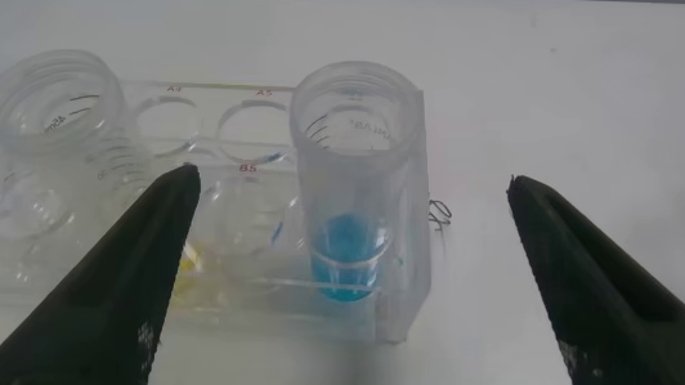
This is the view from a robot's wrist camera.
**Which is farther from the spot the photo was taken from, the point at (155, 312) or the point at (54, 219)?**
the point at (54, 219)

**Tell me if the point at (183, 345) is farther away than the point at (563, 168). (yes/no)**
no

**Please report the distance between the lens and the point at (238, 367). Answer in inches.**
7.0 in

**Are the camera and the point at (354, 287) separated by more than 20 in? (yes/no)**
no

